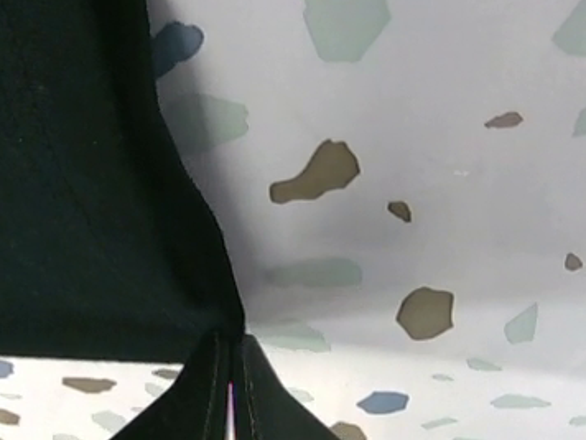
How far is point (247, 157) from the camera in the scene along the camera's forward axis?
0.114 meters

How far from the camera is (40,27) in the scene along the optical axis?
0.099 meters

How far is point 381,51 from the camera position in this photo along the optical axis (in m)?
0.096

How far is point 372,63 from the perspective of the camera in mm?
98

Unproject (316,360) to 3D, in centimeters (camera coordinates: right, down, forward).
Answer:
(0.6, 3.6, 16.6)

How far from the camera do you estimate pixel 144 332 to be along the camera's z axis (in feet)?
0.515

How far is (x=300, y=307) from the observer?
148mm

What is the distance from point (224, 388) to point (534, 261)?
64mm

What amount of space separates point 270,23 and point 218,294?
66 mm

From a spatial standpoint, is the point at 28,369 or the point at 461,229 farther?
the point at 28,369

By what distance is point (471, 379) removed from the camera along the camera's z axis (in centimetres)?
16.4

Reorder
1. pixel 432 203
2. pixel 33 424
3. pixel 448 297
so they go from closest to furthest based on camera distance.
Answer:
1. pixel 432 203
2. pixel 448 297
3. pixel 33 424

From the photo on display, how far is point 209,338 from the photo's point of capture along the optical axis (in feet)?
0.436

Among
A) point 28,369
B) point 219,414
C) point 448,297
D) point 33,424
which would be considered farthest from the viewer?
point 33,424

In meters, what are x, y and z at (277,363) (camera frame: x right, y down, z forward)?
(-0.004, 0.038, 0.169)

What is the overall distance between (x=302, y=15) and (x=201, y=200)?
0.140ft

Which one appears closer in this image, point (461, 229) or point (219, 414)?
point (219, 414)

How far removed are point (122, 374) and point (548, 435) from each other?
4.82 inches

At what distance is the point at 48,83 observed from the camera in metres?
0.107

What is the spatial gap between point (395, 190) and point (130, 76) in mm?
49

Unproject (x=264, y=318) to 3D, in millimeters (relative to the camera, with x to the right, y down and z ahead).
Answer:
(-7, 24, 154)

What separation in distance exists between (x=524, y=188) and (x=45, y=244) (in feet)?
0.319

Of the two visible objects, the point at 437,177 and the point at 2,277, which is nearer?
the point at 437,177
